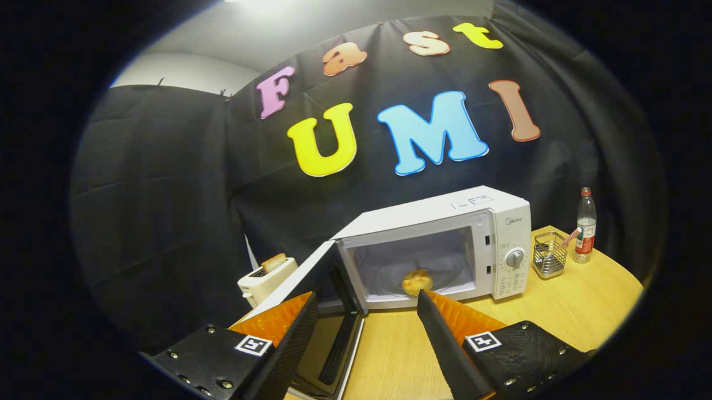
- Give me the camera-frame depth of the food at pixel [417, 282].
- about 0.381 meters
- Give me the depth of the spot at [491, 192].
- about 0.411 meters
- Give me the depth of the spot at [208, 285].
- about 0.642 meters
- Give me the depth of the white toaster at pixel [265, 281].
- about 0.464 meters
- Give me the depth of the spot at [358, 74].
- about 0.708 meters
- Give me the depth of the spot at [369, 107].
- about 0.712 meters
